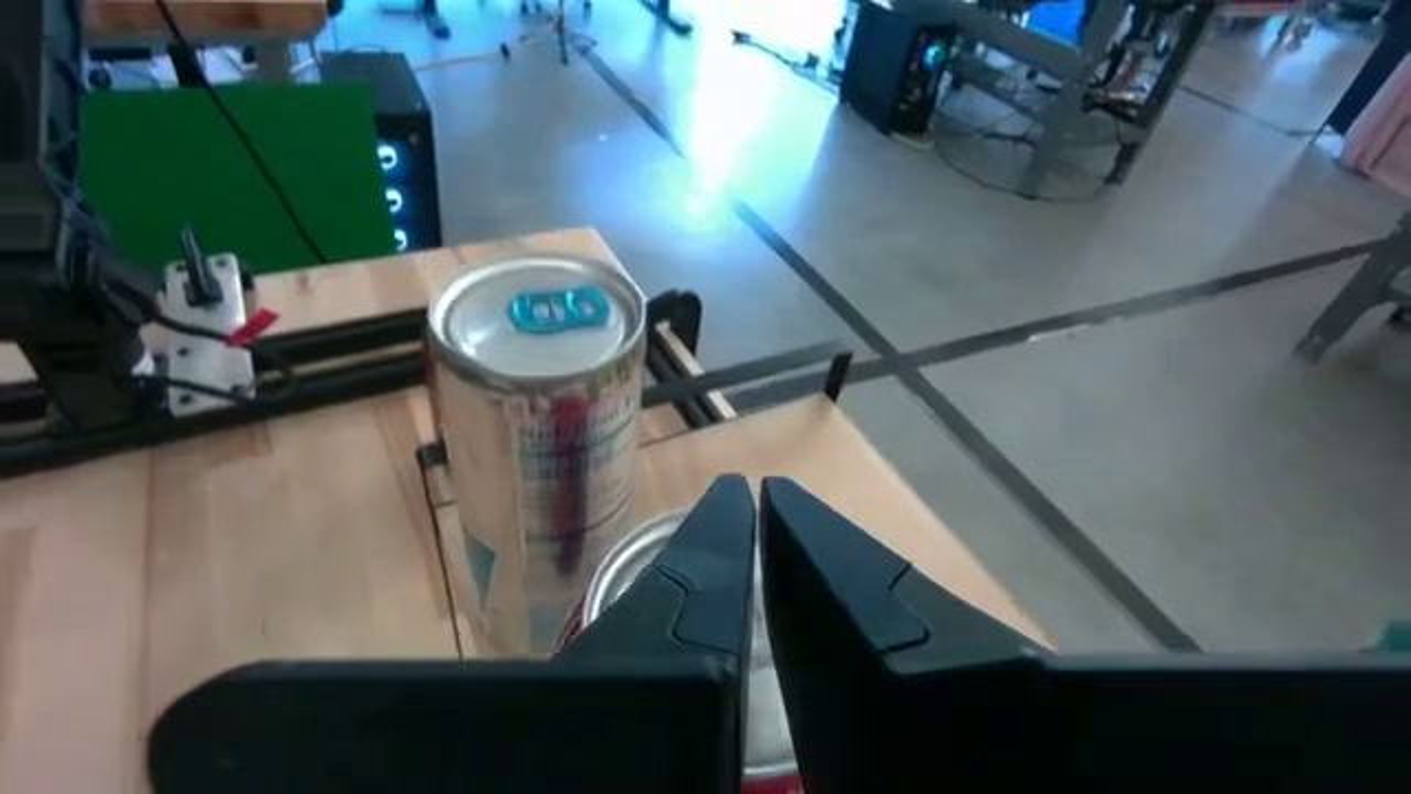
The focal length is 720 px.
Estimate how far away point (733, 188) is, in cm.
276.0
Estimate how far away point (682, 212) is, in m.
2.566
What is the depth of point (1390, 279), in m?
2.173
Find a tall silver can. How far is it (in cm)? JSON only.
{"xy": [536, 323], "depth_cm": 17.4}
